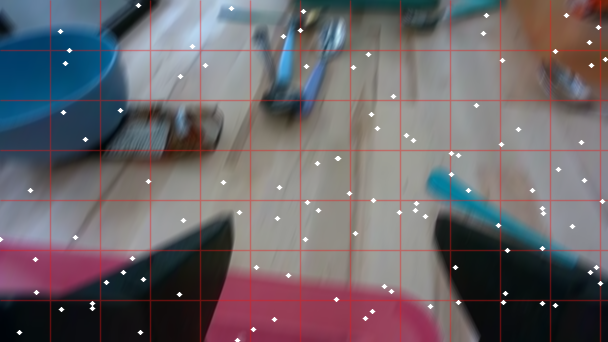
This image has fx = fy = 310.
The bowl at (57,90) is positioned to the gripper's left.
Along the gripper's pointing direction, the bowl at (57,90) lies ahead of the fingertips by twenty-four centimetres.
